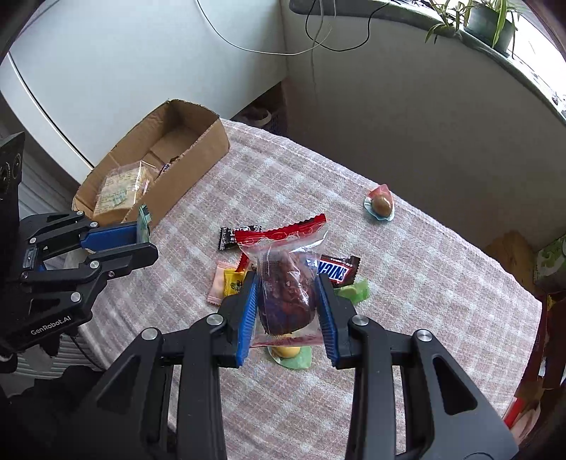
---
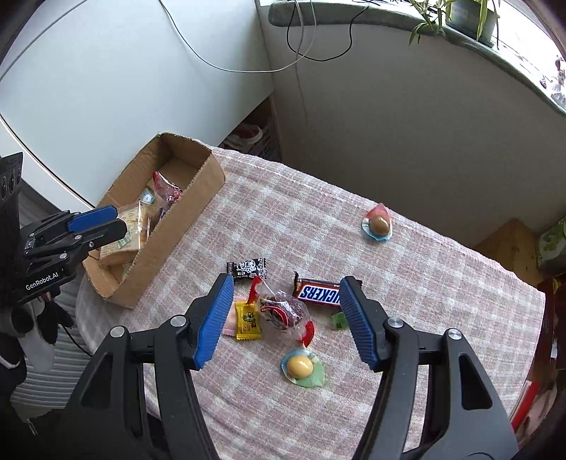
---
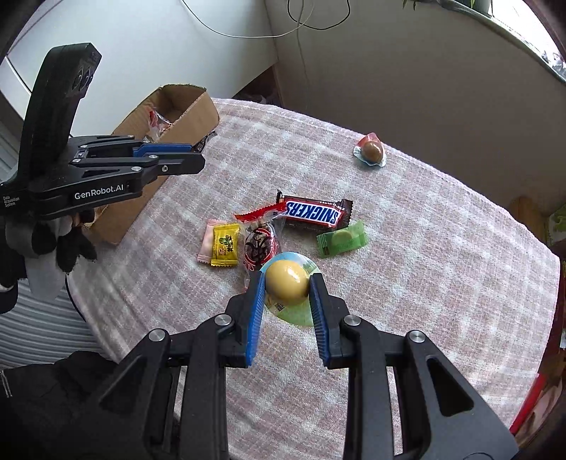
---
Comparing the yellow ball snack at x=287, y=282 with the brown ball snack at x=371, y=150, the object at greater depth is the brown ball snack.
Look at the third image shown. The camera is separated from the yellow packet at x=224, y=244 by twenty-one centimetres.
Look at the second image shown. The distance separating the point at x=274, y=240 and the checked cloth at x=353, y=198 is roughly twelve centimetres.
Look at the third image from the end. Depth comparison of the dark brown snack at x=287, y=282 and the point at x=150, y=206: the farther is the point at x=150, y=206.
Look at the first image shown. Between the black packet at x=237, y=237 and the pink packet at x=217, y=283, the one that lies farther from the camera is the pink packet.
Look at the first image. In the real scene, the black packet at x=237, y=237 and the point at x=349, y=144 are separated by sixty-eight centimetres, point to point.
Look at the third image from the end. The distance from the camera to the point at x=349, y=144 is seventy centimetres.
